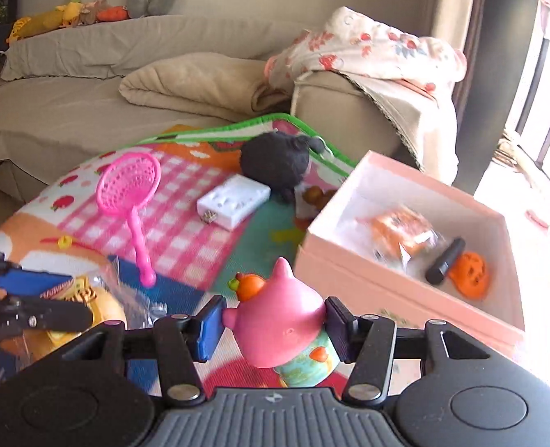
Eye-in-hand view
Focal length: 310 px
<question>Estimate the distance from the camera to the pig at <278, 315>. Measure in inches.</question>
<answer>It's about 4.7 inches away.</answer>
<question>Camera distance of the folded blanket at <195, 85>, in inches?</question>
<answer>That's 27.0 inches.</answer>
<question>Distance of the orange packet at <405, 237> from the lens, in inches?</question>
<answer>Roughly 11.2 inches from the viewpoint.</answer>
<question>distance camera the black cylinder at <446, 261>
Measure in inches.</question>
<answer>Somewhere near 11.2 inches.</answer>
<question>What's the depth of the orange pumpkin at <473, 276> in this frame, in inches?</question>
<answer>It's roughly 10.8 inches from the lens.</answer>
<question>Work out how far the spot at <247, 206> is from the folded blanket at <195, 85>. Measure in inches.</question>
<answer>roughly 20.1 inches</answer>
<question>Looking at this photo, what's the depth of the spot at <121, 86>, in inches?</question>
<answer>Looks like 29.7 inches.</answer>
